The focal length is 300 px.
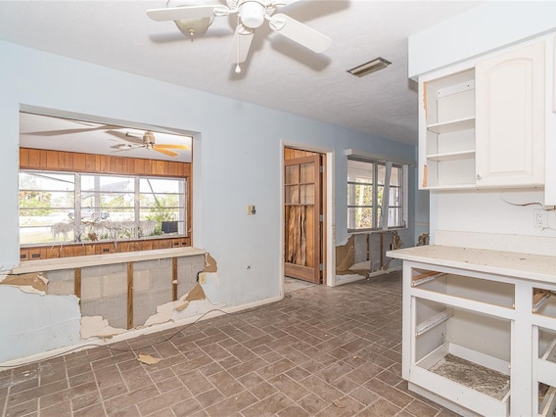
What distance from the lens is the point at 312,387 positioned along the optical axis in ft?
6.94

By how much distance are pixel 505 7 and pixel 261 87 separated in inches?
83.1

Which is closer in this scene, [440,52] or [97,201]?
[440,52]

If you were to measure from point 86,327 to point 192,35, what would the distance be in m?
2.60

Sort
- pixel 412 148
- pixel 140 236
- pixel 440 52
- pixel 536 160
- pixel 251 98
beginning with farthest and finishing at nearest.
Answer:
pixel 140 236
pixel 412 148
pixel 251 98
pixel 440 52
pixel 536 160

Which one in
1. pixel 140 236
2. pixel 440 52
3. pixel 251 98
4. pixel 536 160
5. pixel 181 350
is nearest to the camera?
pixel 536 160

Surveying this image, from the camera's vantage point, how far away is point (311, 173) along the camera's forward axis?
16.7 ft

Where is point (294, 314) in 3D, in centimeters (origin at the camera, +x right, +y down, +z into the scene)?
(19, 124, 354)

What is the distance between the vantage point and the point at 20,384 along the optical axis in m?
2.22

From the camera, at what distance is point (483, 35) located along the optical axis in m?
1.94

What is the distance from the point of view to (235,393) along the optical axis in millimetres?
2067

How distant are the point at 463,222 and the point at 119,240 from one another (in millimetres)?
7085

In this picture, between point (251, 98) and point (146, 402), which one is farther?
point (251, 98)

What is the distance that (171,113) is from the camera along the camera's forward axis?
322 centimetres

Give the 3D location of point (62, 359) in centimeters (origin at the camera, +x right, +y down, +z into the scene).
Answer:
(-178, 125, 254)

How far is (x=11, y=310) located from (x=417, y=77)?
3.68 m

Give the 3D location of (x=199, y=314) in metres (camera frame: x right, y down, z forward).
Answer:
(-0.88, 1.19, 3.40)

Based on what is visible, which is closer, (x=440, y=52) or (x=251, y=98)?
(x=440, y=52)

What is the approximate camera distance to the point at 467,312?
2.29m

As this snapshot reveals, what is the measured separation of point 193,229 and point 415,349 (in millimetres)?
2602

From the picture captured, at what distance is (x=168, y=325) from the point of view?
3.19m

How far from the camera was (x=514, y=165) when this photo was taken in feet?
5.97

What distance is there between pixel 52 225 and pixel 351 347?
6725 mm
